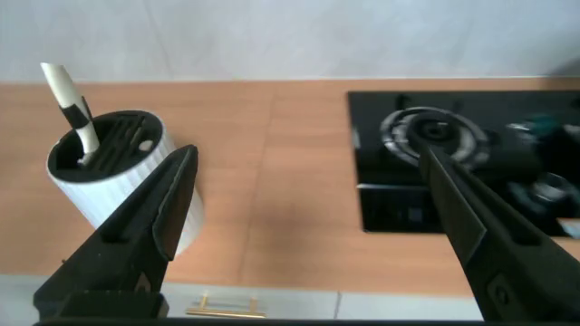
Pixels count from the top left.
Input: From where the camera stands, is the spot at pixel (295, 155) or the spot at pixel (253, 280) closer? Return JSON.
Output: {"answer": "spot at pixel (253, 280)"}
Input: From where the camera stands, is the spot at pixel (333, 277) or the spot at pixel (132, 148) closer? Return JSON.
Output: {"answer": "spot at pixel (132, 148)"}
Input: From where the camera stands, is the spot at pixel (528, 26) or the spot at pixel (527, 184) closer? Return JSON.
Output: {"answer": "spot at pixel (527, 184)"}
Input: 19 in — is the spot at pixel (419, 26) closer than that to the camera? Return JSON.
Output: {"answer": false}
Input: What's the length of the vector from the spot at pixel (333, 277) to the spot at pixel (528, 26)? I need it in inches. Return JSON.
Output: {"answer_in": 32.4}
